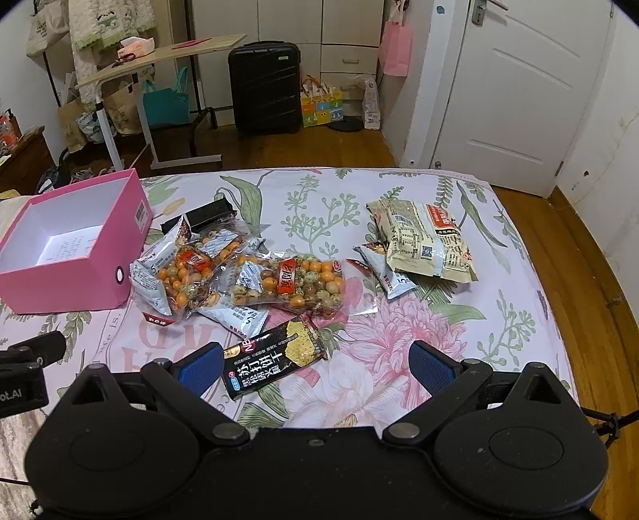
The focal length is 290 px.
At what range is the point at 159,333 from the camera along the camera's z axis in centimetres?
34.9

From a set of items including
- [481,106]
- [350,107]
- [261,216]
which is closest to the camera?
[261,216]

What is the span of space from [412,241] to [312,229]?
16.8 cm

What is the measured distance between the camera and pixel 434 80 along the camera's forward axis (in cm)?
98.3

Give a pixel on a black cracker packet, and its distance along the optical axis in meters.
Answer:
(276,360), 0.310 meters

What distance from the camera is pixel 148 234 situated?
1.532 feet

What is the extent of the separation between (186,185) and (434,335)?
528 mm

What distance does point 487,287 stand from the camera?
1.276ft

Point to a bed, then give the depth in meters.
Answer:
[399,380], 0.308 meters

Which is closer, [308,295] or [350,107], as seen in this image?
[308,295]

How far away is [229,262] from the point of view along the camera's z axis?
1.242 feet

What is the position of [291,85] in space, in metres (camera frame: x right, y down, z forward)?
(-0.125, -1.004, 1.332)

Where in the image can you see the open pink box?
(72, 256)

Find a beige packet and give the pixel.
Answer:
[423, 240]

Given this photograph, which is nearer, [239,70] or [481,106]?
[481,106]

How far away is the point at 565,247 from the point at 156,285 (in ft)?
5.67

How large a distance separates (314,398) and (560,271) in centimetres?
139.1

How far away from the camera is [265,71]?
124.4 centimetres

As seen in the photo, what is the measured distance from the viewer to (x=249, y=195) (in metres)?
0.52

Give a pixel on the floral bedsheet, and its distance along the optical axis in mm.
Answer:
(399, 352), 342 mm

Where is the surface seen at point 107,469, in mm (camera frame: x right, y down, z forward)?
(-39, 36, 37)

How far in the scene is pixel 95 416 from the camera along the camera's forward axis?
0.166 ft
